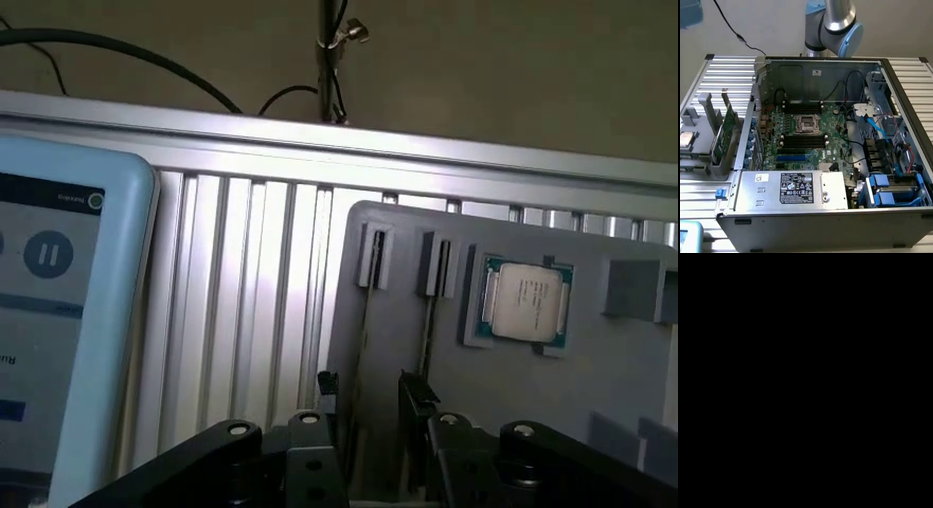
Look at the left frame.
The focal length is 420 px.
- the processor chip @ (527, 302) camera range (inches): 9
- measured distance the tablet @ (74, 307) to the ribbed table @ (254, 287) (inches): 4
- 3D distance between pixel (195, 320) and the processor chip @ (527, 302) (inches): 8
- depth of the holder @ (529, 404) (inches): 10
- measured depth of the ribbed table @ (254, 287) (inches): 10
